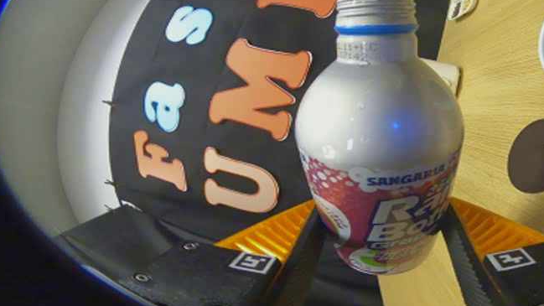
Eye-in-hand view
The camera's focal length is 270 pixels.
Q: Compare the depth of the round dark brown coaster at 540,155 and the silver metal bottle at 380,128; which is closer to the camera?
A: the silver metal bottle
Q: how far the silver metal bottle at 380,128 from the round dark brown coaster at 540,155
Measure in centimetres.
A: 19.5 cm
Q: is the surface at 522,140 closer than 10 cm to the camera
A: no
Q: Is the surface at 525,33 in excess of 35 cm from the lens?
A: no
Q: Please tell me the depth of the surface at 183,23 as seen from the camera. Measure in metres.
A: 0.807 m
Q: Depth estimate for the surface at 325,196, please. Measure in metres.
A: 0.107 m
